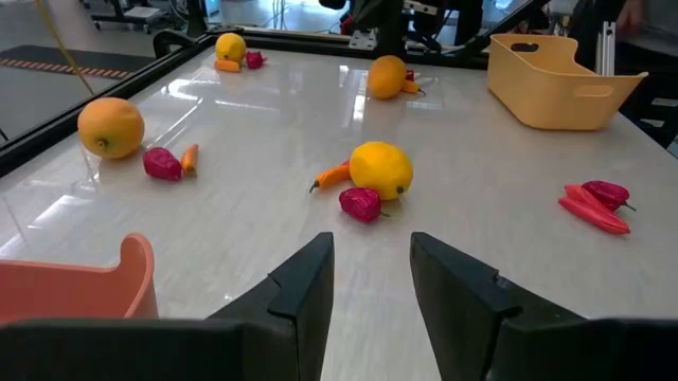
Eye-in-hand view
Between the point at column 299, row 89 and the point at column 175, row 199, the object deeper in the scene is the point at column 299, row 89.
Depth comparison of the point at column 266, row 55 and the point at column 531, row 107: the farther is the point at column 266, row 55.
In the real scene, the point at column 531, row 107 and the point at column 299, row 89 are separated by 0.329 m, point to point.
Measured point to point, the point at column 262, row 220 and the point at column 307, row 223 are 0.039 m apart.
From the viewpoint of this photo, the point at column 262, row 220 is 0.294 m away.
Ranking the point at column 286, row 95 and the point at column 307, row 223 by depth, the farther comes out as the point at column 286, row 95.
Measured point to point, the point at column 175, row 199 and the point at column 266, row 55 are 0.439 m apart.
